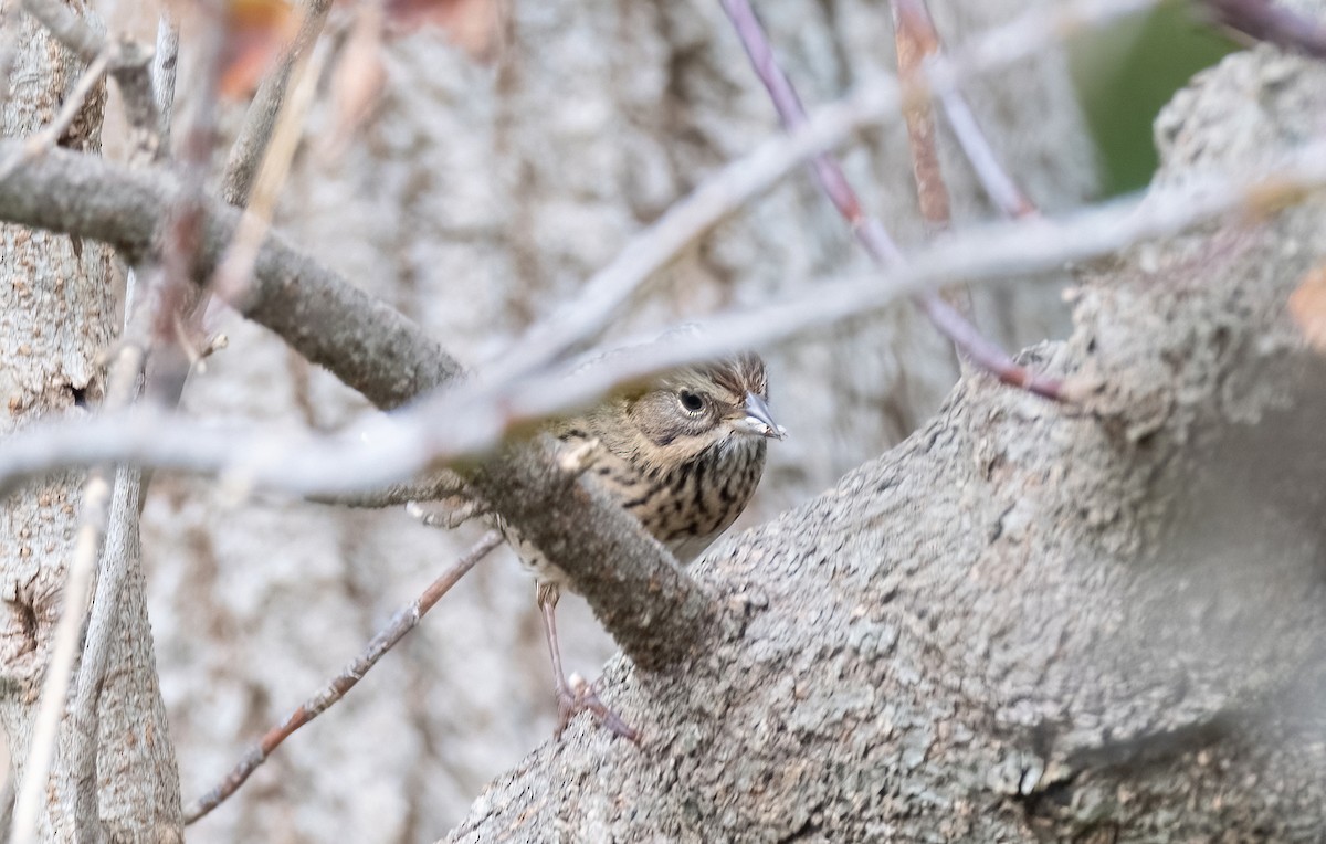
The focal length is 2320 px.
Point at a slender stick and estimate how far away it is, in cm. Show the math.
Location: (340, 678)
Edges: (185, 822), (497, 533)
Span in pixels = sqrt((497 - 185)^2 + (822 - 533)^2) = 425 px
True span ≈ 8.6 cm
Depth = focal length * true span / span in pixels = 2320 * 8.6 / 425 = 46.9 cm
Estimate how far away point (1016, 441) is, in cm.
36.7
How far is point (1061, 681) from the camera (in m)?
0.366
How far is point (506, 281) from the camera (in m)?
0.693
